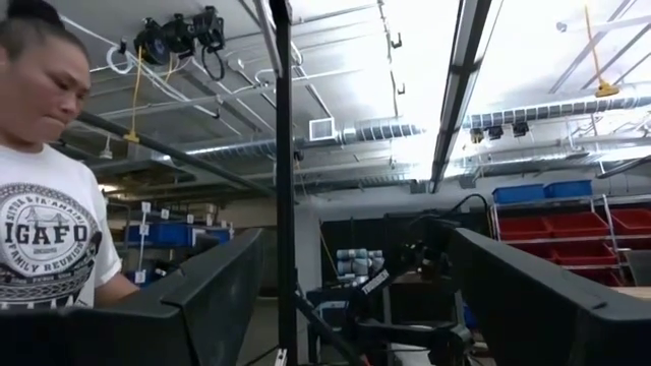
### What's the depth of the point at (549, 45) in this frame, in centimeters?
287.4cm

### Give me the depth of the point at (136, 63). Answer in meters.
2.866m

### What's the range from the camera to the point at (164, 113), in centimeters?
372.8cm

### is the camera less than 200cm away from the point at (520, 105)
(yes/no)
no

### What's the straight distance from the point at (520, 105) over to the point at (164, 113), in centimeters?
411.4cm

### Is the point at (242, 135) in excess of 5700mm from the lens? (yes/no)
no

